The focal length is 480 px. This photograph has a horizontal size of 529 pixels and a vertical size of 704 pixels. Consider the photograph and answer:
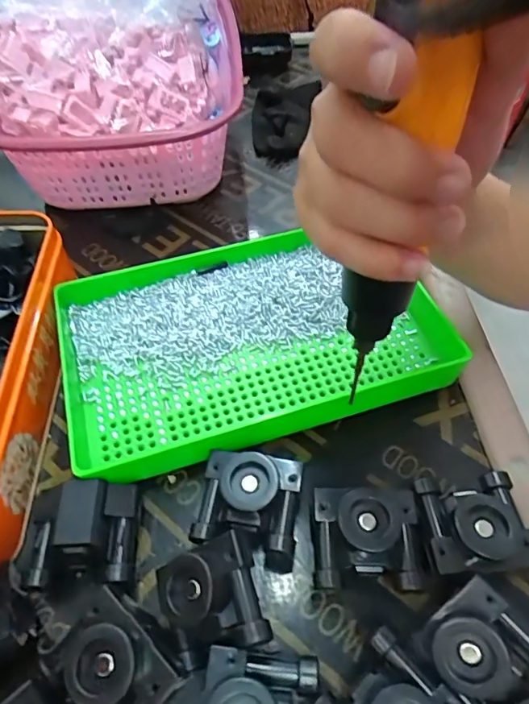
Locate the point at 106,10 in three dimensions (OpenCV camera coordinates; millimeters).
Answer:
(-122, -263, 373)

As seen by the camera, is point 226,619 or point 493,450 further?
point 493,450

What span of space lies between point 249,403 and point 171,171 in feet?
0.715

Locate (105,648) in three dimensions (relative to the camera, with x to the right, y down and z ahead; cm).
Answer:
(-7.1, 13.2, 21.5)

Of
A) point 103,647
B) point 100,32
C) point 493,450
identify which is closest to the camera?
point 103,647

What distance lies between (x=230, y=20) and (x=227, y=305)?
0.316 m

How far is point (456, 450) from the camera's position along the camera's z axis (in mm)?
304

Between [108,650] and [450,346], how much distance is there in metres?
0.241

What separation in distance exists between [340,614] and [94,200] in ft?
1.213

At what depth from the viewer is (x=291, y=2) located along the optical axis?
0.852m

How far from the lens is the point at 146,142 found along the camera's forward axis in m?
0.356

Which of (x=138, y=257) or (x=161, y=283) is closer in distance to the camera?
(x=161, y=283)

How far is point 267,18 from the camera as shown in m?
0.879

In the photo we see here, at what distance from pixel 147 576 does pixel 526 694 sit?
18.8 cm

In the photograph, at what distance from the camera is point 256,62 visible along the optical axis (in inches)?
22.45

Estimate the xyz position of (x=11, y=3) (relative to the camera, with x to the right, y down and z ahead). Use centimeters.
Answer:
(-19.0, -26.1, 36.3)

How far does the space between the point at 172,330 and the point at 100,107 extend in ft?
0.636

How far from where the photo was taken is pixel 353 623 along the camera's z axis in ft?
0.818

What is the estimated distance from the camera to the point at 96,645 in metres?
0.215

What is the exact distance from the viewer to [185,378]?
0.322 metres

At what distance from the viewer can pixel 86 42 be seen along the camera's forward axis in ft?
1.249

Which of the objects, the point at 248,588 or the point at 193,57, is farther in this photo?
the point at 193,57

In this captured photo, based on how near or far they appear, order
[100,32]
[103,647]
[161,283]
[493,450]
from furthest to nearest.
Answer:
[100,32]
[161,283]
[493,450]
[103,647]
